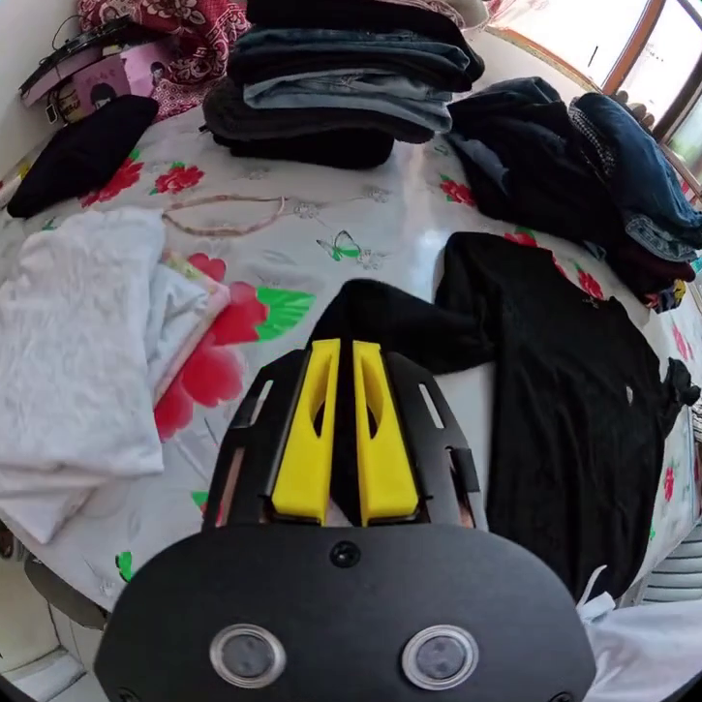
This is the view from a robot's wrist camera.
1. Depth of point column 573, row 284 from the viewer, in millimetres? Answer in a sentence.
The estimated depth of point column 573, row 284 from the camera is 396 millimetres.
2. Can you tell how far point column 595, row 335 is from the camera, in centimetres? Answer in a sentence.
In this image, the depth of point column 595, row 335 is roughly 35.3 centimetres.
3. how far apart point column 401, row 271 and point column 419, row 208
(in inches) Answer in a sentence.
A string stretched from point column 401, row 271 to point column 419, row 208 would measure 5.8 inches.
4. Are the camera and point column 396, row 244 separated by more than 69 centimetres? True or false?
False
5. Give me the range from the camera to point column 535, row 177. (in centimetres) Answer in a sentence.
Point column 535, row 177 lies at roughly 34.8 centimetres from the camera.
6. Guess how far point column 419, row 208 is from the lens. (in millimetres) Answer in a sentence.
The range from the camera to point column 419, row 208 is 390 millimetres.
